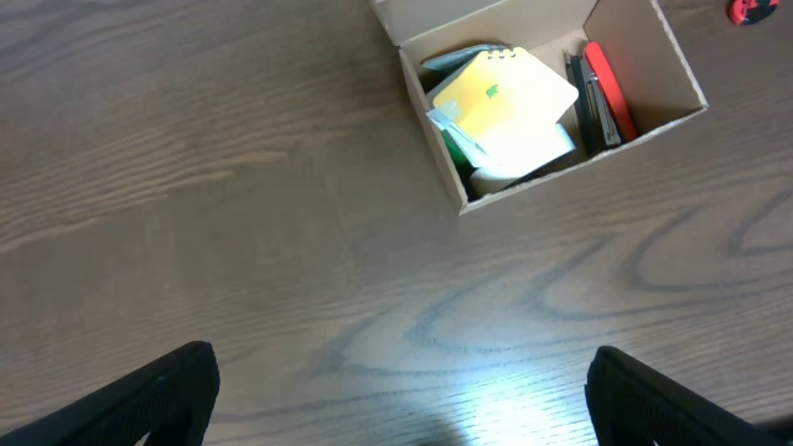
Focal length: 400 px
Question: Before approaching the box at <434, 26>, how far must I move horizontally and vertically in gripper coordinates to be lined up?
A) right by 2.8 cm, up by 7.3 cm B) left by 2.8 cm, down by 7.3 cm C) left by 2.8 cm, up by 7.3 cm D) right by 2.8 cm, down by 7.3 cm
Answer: A

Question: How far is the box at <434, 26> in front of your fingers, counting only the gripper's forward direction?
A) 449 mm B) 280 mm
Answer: B

